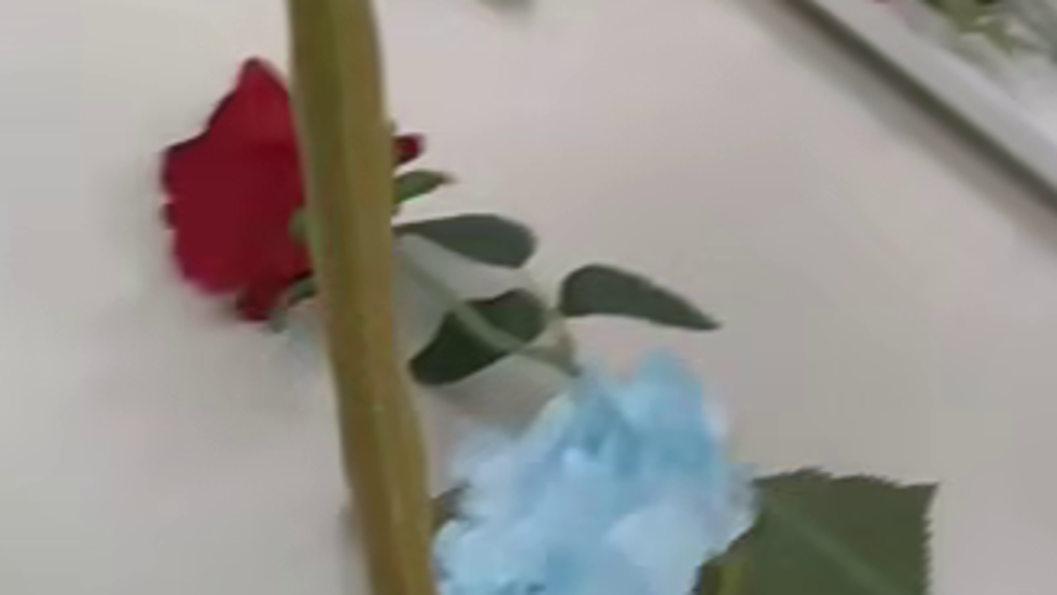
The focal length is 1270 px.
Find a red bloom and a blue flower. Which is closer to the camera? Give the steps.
Red bloom: pixel (231, 208), depth: about 41.9 cm
Blue flower: pixel (586, 551), depth: about 33.7 cm
Compare the depths: 33.7 < 41.9
Closer: blue flower
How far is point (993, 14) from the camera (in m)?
0.886
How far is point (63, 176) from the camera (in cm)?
46.5
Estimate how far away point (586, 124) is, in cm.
62.2
